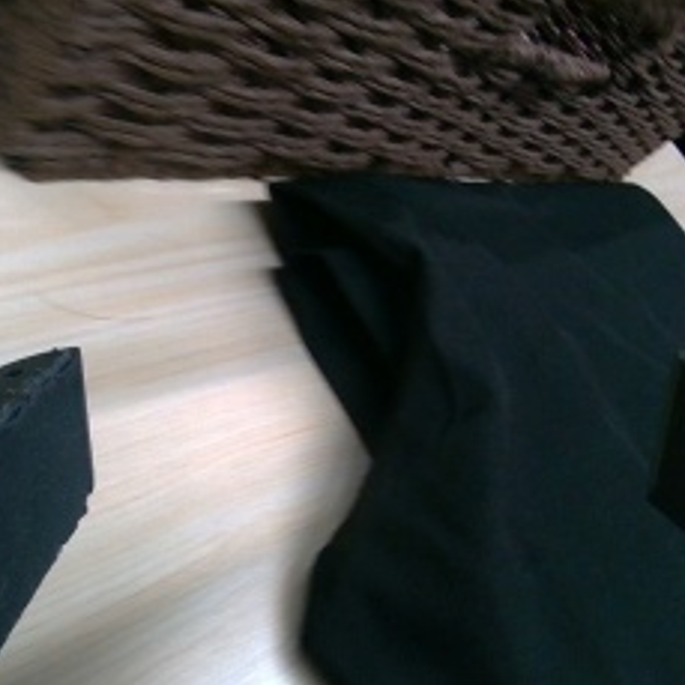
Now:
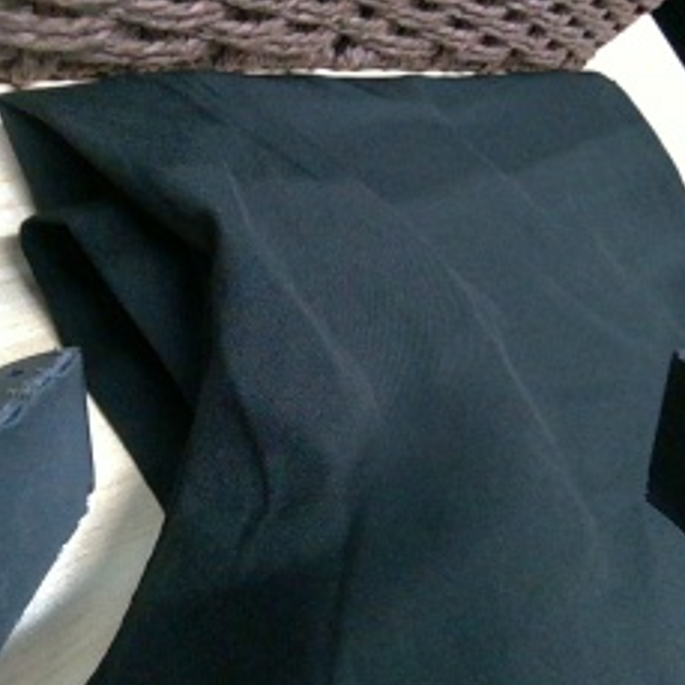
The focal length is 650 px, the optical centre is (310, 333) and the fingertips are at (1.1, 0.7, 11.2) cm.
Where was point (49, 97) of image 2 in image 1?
[303, 184]
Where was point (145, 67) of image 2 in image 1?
[334, 170]
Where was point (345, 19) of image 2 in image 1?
[454, 142]
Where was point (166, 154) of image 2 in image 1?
[382, 215]
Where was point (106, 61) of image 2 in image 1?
[315, 166]
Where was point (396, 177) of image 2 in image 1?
[500, 247]
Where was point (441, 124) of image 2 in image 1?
[522, 214]
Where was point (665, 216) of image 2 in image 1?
out of view
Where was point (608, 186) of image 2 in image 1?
[648, 266]
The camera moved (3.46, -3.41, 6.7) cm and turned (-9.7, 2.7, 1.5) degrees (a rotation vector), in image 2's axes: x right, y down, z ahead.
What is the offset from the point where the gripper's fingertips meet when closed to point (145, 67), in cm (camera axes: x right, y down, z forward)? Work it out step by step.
In image 1: (334, 170)
Lens distortion: small
With the camera's turn undone = (334, 170) rotated by (9.7, -2.7, -1.5) degrees = (298, 47)
Parallax in x = 298 - 145 = 153 px
Pixels from centre = 298 - 310 = -12 px
Depth = (focal length * move right - pixels from centre * move ahead) / parallax = (650 * 3.46 - (-12) * 6.7) / 153 = (2249 - (-80.4)) / 153 = 2329.4 / 153 = 15.2 cm
Right of the camera = (x - centre x) * depth / focal length = (145 - 310) * 15.2 / 650 = -3.9 cm
Down from the camera = (y - centre y) * depth / focal length = (67 - 333) * 15.2 / 650 = -6.2 cm
From the fingertips = (right, down, depth) - fingertips = (-3.9, -6.2, 15.2) - (1.1, 0.7, 11.2) = (-5.0, -6.9, 4.0) cm
Between the fingers? no
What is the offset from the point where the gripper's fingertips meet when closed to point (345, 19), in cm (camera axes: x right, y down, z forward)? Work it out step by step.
In image 1: (454, 142)
Lens distortion: small
With the camera's turn undone = (454, 142) rotated by (9.7, -2.7, -1.5) degrees = (424, 14)
Parallax in x = 424 - 345 = 79 px
Pixels from centre = 424 - 310 = 114 px
Depth = (focal length * move right - pixels from centre * move ahead) / parallax = (650 * 3.46 - 114 * 6.7) / 79 = (2249 - 763.8) / 79 = 1485.2 / 79 = 18.8 cm
Right of the camera = (x - centre x) * depth / focal length = (345 - 310) * 18.8 / 650 = 1.0 cm
Down from the camera = (y - centre y) * depth / focal length = (19 - 333) * 18.8 / 650 = -9.1 cm
From the fingertips = (right, down, depth) - fingertips = (1.0, -9.1, 18.8) - (1.1, 0.7, 11.2) = (-0.1, -9.8, 7.6) cm
Between the fingers? no
